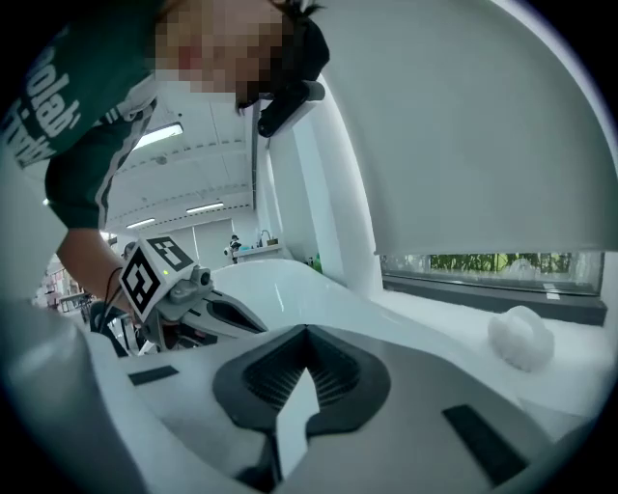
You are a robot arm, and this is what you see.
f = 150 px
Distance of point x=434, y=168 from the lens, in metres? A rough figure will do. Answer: The camera is 0.31 m from point x=434, y=168.
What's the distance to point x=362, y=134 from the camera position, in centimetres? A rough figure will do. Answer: The camera is 51 cm from point x=362, y=134.
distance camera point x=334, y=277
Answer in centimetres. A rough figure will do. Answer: Close to 63 cm.
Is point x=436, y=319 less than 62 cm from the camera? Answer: Yes
